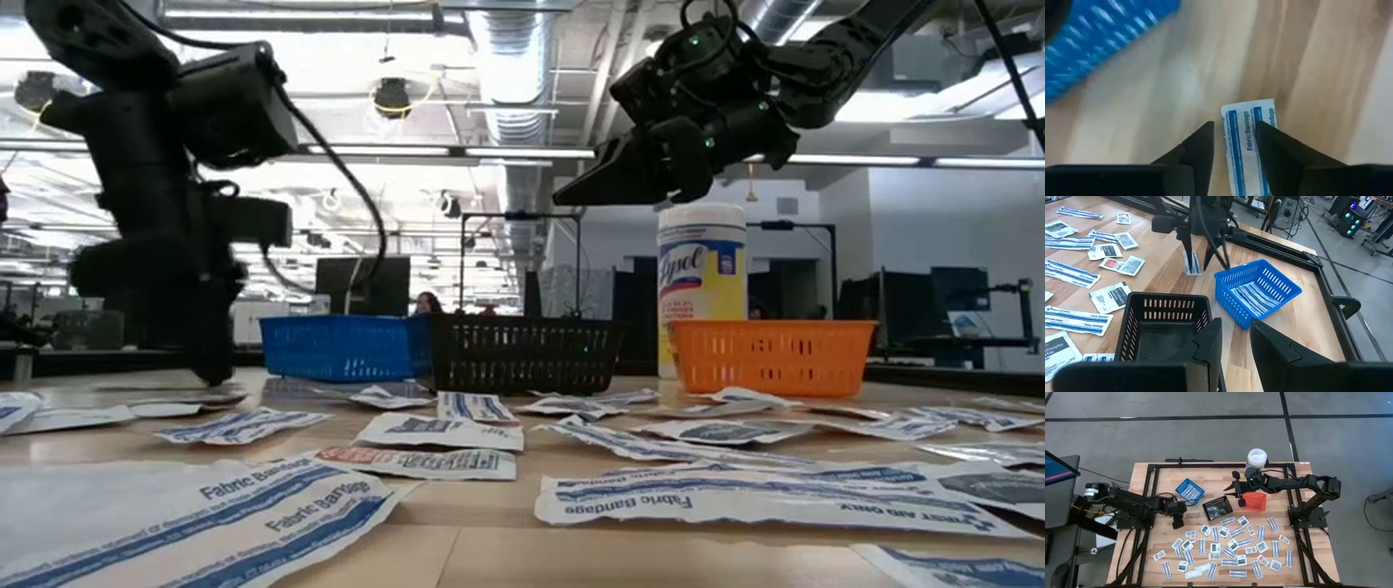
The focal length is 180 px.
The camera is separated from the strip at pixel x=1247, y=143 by 11.2cm.
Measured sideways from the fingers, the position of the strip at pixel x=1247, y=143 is 0.7cm to the right.
